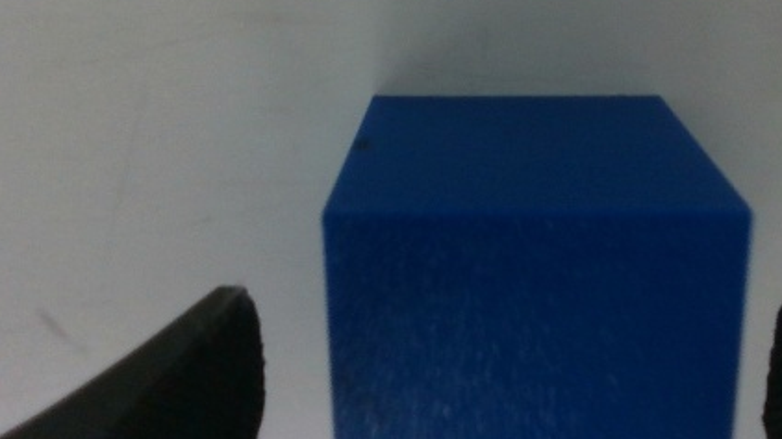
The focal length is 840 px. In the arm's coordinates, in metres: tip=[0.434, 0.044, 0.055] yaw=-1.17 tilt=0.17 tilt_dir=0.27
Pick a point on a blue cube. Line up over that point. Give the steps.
Blue cube: pixel (532, 256)
Where the gripper would land: (511, 358)
Gap right in the picture ≈ 0.001 m
Gap up in the picture ≈ 0.021 m
Picture right, in the arm's axes = (cos(yaw), sin(yaw)) = (cos(-1.17), sin(-1.17)) = (0.390, -0.921)
Picture up, in the arm's axes = (-sin(yaw), cos(yaw)) = (0.921, 0.390)
Move = gap right × picture right + gap up × picture up = 0.001 × (0.390, -0.921) + 0.021 × (0.921, 0.390) = (0.020, 0.007) m
Target = tip + move = (0.434, 0.044) + (0.020, 0.007) = (0.454, 0.051) m
Length of the move = √(0.020² + 0.007²) = 0.021 m
Already lined up (within 0.02 m)? 0.021 ≥ 0.02, so no
